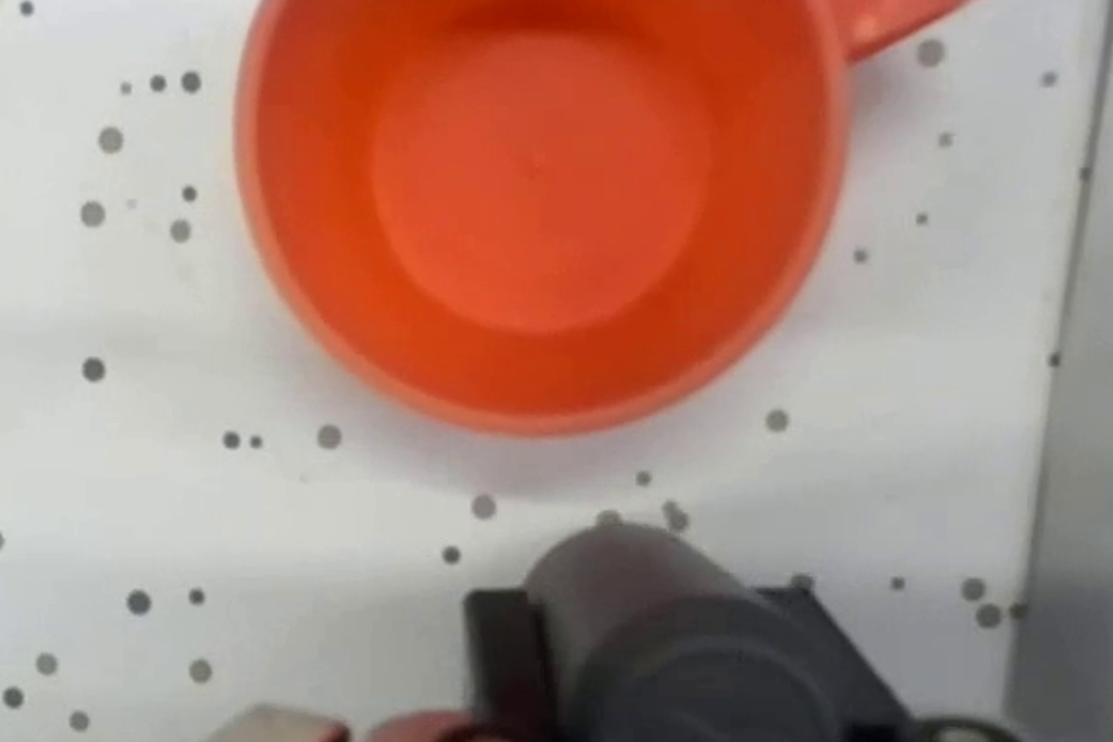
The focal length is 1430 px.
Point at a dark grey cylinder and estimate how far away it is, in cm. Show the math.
Pixel: (698, 717)
Edge pixels: (559, 730), (828, 666)
Span in pixels = √((828 - 559)² + (730 - 666)²) = 277 px
Actual span ≈ 2.6 cm
Depth = focal length · actual span / span in pixels = 1430 · 2.6 / 277 = 13.4 cm
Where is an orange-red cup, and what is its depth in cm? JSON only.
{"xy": [560, 41], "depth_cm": 17.0}
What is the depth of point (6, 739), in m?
0.197
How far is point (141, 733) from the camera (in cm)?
19.5
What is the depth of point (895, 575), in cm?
17.9
